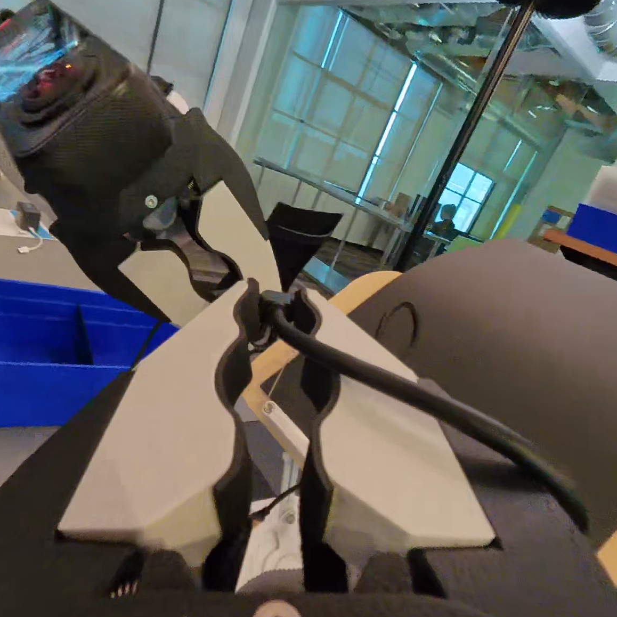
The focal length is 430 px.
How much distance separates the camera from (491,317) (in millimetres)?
458

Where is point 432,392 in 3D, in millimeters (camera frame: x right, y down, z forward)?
(25, 18, 91)

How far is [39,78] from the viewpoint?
0.375ft

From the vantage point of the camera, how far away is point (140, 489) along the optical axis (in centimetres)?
6.5

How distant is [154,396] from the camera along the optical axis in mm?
85

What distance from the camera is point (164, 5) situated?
4523 mm

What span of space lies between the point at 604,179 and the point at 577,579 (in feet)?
5.462

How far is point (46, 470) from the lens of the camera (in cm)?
6.7

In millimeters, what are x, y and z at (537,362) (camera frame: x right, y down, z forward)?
(206, 53, 410)

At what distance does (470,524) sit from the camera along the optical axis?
0.215 ft

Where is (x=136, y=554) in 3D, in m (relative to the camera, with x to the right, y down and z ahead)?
(-0.025, 0.036, 0.058)

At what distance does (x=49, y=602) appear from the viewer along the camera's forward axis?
5.0 centimetres

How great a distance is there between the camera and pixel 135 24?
444.8cm
